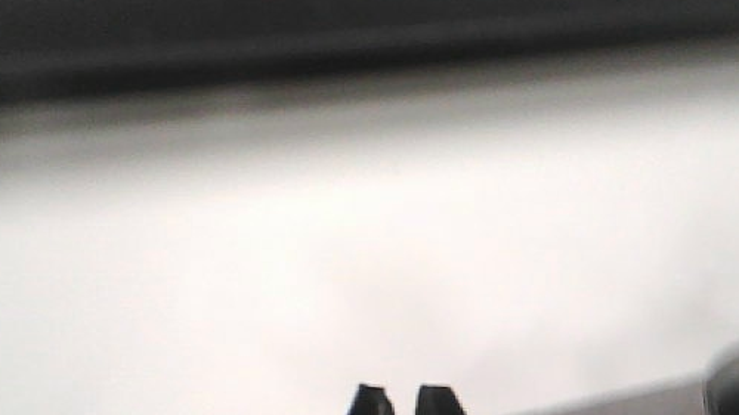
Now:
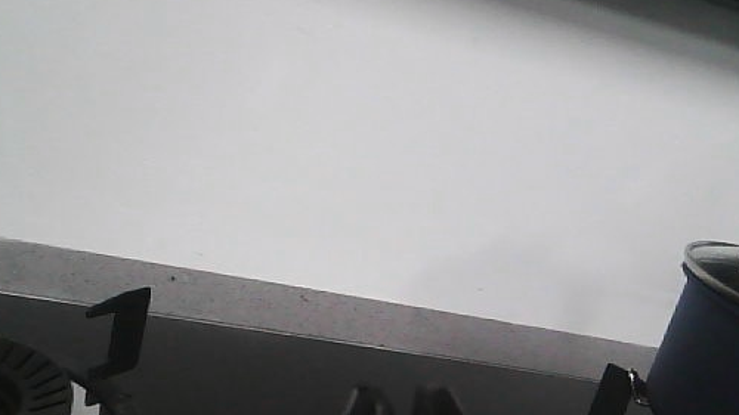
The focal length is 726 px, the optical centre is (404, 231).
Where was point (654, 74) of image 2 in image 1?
[601, 126]
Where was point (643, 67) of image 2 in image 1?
[588, 123]
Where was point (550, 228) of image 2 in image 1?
[544, 313]
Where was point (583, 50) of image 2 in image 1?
[518, 132]
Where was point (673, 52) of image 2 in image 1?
[615, 96]
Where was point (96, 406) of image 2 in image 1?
out of view
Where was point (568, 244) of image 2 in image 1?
[568, 321]
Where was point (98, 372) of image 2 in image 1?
out of view
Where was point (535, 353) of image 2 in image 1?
out of view
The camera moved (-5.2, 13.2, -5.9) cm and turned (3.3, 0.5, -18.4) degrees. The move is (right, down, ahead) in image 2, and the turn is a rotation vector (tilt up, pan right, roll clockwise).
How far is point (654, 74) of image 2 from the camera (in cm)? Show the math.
In image 1: (601, 126)
Lens distortion: small
Without the rotation = (601, 126) rotated by (-3.3, -0.5, 18.4) degrees = (610, 234)
Shift in y = 234 − 74 = 160 px
Pixels from centre = 234 − 231 = 3 px
Depth = (focal length × move down − pixels from centre × move ahead) ÷ shift = (726 × 13.2 − 3 × (-5.9)) ÷ 160 = (9583.2 − (-17.7)) ÷ 160 = 9600.9 ÷ 160 = 60.0 cm
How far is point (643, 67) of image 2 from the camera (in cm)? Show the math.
In image 1: (588, 123)
Lens distortion: small
Without the rotation = (588, 123) rotated by (-3.3, -0.5, 18.4) degrees = (598, 227)
Shift in y = 227 − 67 = 160 px
Pixels from centre = 227 − 231 = -4 px
Depth = (focal length × move down − pixels from centre × move ahead) ÷ shift = (726 × 13.2 − (-4) × (-5.9)) ÷ 160 = (9583.2 − 23.6) ÷ 160 = 9559.6 ÷ 160 = 59.7 cm
